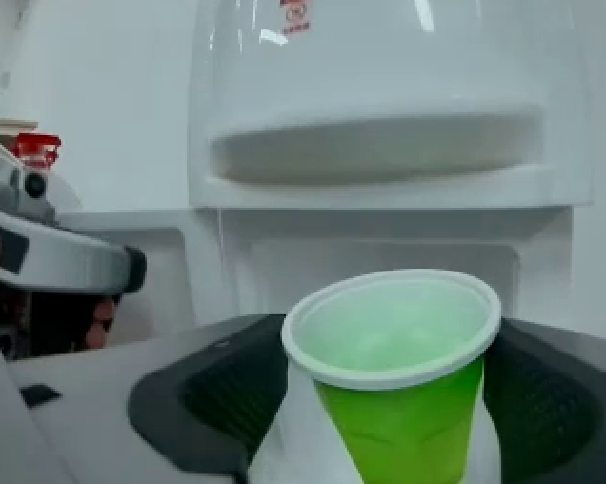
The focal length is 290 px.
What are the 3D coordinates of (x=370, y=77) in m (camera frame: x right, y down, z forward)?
(0.044, -0.118, 0.182)

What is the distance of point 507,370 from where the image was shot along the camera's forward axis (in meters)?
0.066

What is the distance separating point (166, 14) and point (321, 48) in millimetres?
484

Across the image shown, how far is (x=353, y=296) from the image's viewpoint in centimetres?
10.0

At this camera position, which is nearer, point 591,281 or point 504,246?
point 504,246

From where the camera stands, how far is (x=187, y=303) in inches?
11.49

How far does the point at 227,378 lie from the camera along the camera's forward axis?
2.88 inches

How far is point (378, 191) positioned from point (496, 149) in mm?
72

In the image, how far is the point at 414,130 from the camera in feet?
0.411

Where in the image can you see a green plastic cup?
(395, 389)

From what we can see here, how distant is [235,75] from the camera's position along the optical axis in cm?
23.5

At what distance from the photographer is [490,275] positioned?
185 millimetres

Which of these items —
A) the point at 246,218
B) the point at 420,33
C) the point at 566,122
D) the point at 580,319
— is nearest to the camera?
the point at 566,122

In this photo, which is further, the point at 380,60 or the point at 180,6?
the point at 180,6

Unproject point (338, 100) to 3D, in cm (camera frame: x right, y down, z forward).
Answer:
(2.2, -10.5, 19.8)

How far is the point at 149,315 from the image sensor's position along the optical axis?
0.317 meters

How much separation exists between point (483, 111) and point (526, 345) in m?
0.107

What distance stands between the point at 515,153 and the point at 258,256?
234 mm
